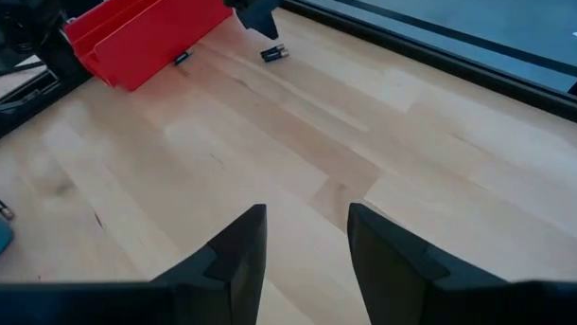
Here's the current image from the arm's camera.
Query: The single battery at (183,59): less than 1300 millimeters from camera? Return JSON.
Result: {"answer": true}
Query: For the log: distance between the single battery at (183,59) and the loose battery at (0,207), in millimeters? A rough figure will do. Return JSON.
Result: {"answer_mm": 357}
Query: Work out how far the spot at pixel (176,96) is from the spot at pixel (361,200). Use millimeters. A rough figure will do. Return JSON.
Result: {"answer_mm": 346}
Query: What's farther from the viewpoint: the spot at pixel (552,15) or the loose battery at (0,207)? Return JSON.
Result: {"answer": "spot at pixel (552,15)"}
Query: From the camera, how far is the spot at pixel (176,96), in millimeters? A rough figure will do. Return JSON.
Result: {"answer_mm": 509}
Query: At what distance from the camera does the spot at pixel (259,120) appear, in millimeters? A rough figure will do. Return JSON.
Result: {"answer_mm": 452}
